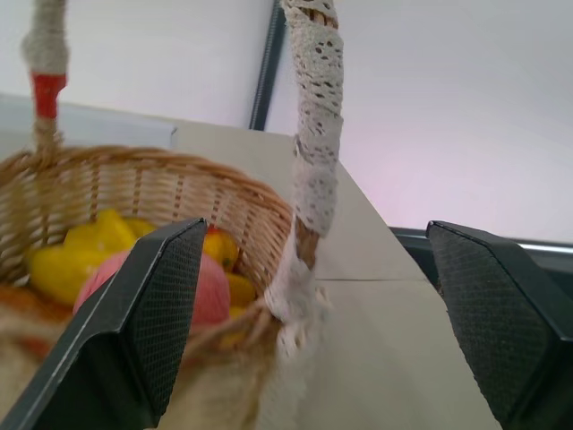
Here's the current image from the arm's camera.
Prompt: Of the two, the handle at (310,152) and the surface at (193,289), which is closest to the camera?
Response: surface at (193,289)

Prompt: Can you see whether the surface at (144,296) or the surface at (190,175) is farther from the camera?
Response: surface at (190,175)

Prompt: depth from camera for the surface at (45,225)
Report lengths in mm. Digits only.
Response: 258

